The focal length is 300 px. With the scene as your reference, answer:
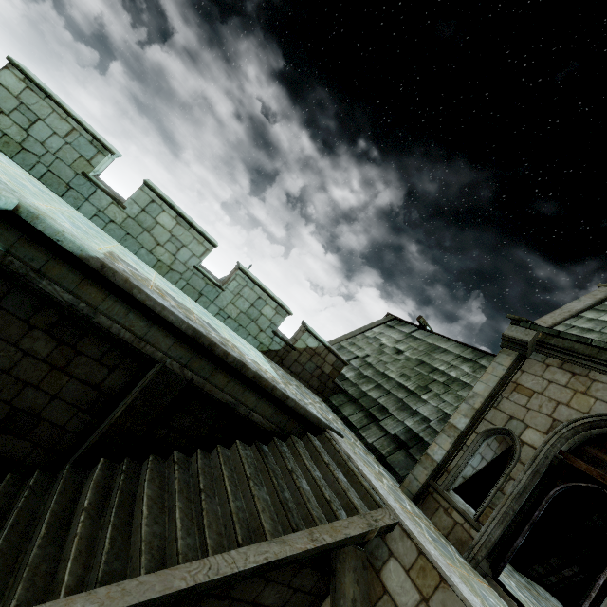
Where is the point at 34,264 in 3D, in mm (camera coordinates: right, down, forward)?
(-3744, -548, 4227)

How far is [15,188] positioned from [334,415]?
9251 millimetres

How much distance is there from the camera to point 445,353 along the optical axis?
12500 mm

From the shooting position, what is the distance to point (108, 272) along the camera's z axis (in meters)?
4.46

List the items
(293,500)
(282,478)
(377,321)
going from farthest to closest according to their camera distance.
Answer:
(377,321) → (282,478) → (293,500)

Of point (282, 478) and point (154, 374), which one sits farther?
point (282, 478)

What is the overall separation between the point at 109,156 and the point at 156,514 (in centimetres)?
771

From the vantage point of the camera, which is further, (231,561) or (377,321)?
(377,321)

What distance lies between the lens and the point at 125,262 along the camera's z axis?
6180mm

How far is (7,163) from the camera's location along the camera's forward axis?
5.95m

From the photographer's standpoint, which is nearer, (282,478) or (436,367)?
(282,478)

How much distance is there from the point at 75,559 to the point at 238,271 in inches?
270

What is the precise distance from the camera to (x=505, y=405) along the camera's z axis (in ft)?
22.1

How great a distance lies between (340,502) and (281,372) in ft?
15.4

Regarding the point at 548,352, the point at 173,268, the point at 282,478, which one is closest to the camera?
the point at 282,478

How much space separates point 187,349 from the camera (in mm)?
5301

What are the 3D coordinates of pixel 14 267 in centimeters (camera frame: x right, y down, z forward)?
(-394, -48, 414)

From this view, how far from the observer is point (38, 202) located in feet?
16.6

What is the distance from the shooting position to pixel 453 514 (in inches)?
240

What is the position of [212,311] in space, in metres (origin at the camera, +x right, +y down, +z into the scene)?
(-2.70, 0.24, 9.06)

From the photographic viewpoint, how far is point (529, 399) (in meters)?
6.51

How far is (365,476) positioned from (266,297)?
5822 millimetres

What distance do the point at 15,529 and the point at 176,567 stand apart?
2.22 meters
